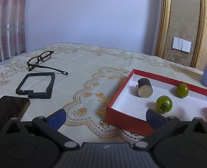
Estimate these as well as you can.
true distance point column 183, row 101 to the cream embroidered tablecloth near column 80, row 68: 31.5 cm
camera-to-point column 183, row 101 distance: 25.2 cm
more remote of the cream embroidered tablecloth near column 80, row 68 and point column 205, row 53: point column 205, row 53
